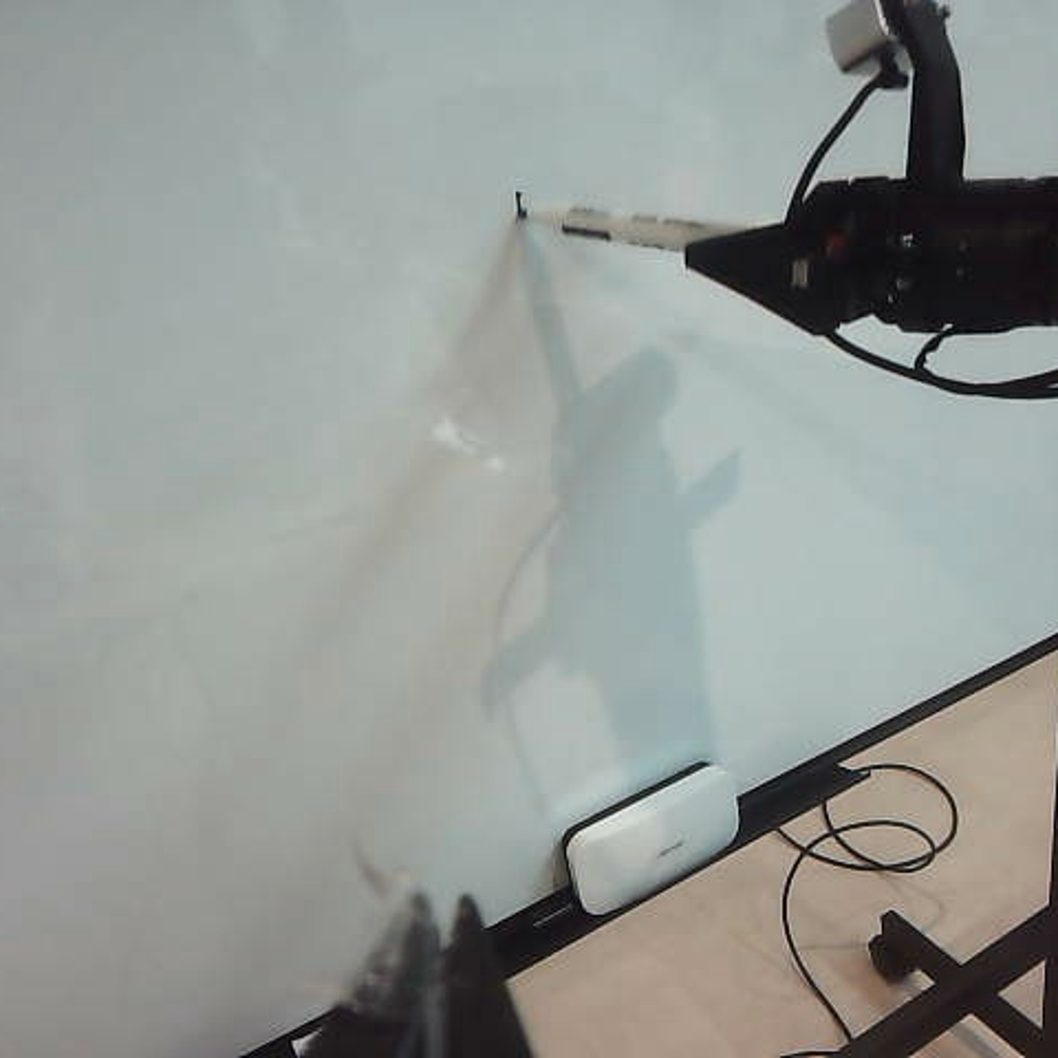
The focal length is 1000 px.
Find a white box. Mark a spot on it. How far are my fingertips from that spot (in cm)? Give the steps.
Where the fingertips would meet: at (437, 932), depth ~ 9.5 cm
White box: at (649, 834), depth ~ 66.8 cm
Forward = object depth - fingertip depth = 66.8 - 9.5 = 57.3 cm
Right of the fingertips ~ 8.5 cm
Down from the fingertips ~ 16.4 cm
Total distance = sqrt(forward**2 + right**2 + down**2) = sqrt(57.3**2 + 8.5**2 + 16.4**2) = 60.2 cm
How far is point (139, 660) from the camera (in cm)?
50.6
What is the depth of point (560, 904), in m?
0.673
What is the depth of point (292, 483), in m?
0.516
